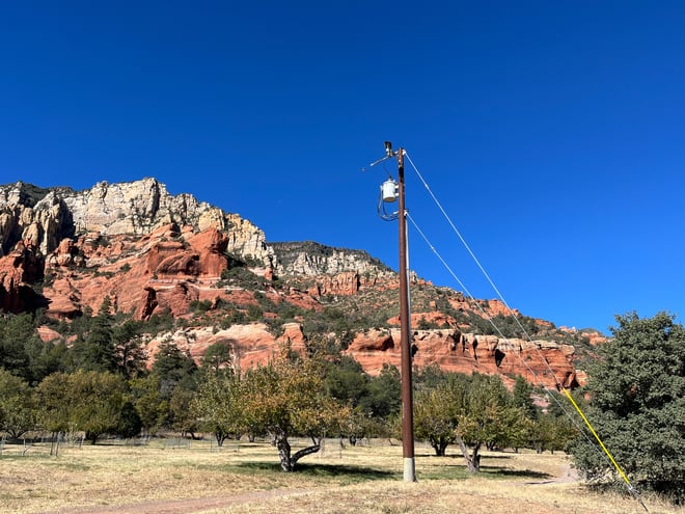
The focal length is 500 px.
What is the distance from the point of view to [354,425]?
55094 millimetres

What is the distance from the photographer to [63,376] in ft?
203

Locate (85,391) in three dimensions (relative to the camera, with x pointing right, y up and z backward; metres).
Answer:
(-29.74, -15.62, -57.84)

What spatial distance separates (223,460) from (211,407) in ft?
24.4

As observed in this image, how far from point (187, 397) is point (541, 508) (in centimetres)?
6517

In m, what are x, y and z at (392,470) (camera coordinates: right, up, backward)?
(2.77, -11.76, -27.48)

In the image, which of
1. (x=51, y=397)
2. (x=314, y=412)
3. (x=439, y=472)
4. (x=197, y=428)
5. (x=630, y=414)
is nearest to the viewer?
(x=630, y=414)

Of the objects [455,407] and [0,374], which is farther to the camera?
[0,374]

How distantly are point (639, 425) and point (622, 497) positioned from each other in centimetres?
234

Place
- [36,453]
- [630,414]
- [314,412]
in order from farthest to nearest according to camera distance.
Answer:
[36,453] > [314,412] > [630,414]

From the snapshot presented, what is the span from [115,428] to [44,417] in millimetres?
6961

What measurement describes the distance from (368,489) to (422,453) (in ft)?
126

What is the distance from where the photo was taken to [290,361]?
25.4 m

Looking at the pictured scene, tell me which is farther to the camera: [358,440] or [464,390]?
[358,440]

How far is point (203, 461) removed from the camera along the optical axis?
29.4 m

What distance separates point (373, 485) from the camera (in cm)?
1648

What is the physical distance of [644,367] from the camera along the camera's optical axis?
16391 mm

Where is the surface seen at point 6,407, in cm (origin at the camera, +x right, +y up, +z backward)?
(-3039, -1362, -4522)

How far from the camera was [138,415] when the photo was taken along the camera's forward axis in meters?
59.1

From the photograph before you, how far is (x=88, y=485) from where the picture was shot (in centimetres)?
1759

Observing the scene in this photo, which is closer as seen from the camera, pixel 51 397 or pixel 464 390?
pixel 464 390

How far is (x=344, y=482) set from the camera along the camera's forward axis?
69.8ft

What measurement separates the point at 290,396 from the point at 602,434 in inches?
503
